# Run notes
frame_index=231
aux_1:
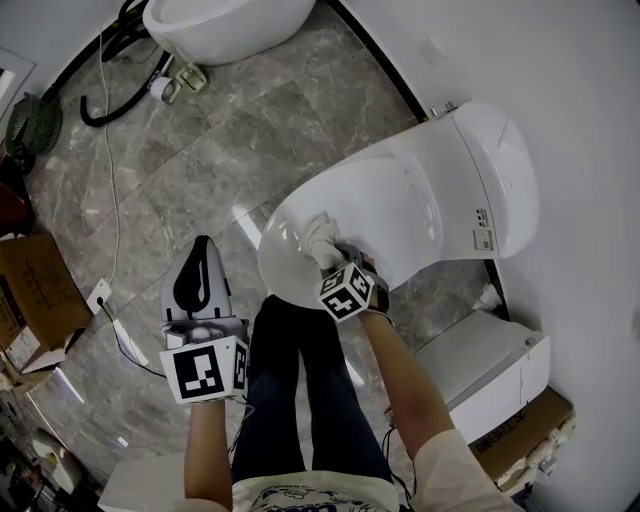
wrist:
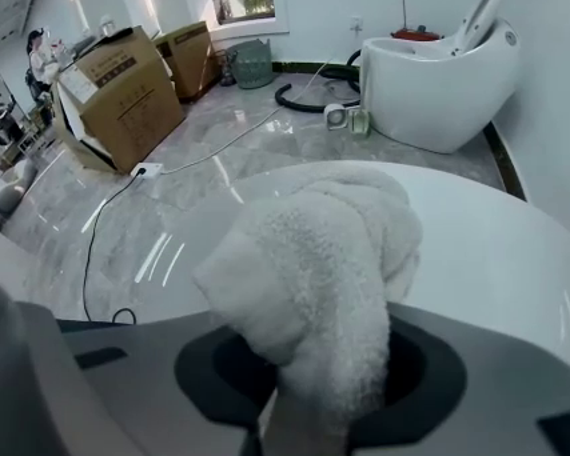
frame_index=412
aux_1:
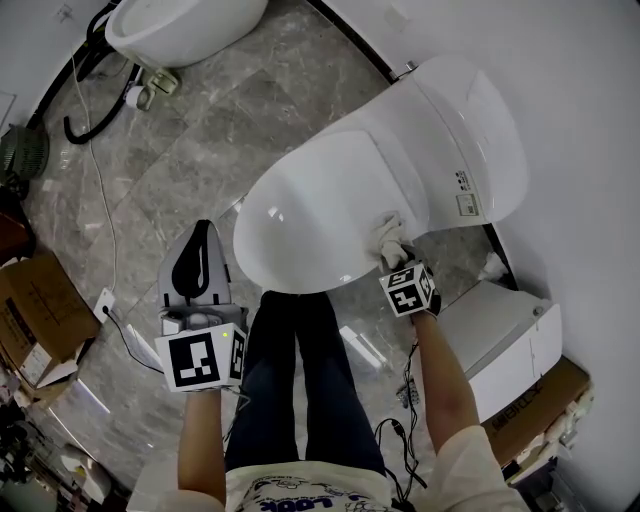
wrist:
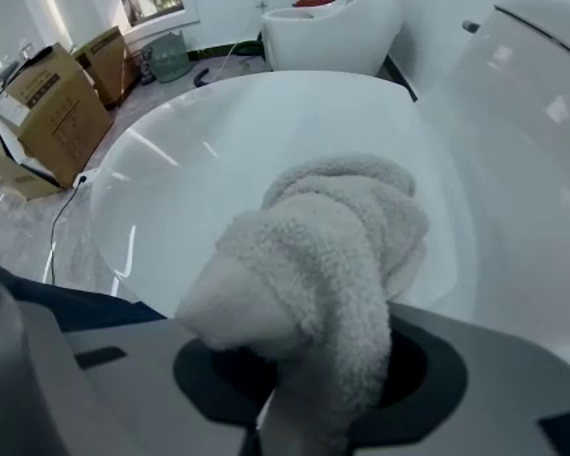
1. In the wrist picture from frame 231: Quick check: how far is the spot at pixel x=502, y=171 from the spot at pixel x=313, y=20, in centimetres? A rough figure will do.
156
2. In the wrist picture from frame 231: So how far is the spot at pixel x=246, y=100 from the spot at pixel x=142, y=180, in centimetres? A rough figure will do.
84
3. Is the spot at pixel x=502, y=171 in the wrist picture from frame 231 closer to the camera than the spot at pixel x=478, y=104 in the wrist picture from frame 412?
no
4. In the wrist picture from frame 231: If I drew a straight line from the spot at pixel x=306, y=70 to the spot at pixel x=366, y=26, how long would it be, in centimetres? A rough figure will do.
58
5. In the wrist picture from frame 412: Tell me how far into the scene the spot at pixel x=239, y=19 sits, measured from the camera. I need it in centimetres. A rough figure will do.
107
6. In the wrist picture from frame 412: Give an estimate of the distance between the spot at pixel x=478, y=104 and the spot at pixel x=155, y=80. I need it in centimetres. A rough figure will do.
208
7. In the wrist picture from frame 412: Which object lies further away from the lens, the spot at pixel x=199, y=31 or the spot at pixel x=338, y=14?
spot at pixel x=199, y=31
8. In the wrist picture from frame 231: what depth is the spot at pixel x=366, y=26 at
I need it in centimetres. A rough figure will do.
87
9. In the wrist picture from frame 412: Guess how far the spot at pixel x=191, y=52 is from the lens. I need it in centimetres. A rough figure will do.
130
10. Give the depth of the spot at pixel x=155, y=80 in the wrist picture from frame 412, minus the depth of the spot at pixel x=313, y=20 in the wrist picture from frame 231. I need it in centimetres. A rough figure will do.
34
